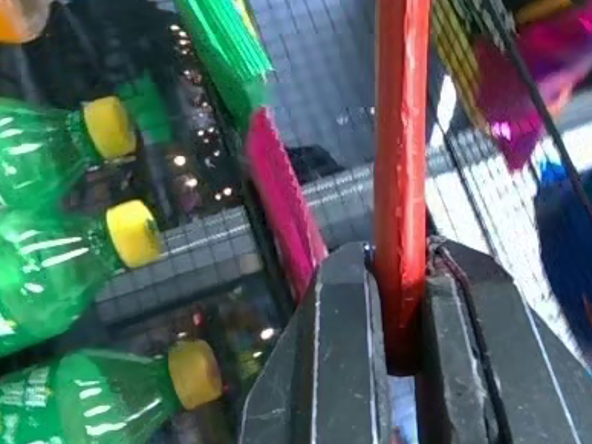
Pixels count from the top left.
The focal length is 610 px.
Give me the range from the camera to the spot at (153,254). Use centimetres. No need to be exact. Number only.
29
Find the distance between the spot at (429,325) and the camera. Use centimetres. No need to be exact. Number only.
7
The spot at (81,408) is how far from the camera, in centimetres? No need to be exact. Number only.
28
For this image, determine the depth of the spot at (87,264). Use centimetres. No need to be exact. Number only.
28
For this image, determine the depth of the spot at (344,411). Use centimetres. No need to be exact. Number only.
6
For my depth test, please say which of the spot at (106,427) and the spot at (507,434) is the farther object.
spot at (106,427)
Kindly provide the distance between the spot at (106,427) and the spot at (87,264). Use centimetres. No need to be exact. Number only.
8
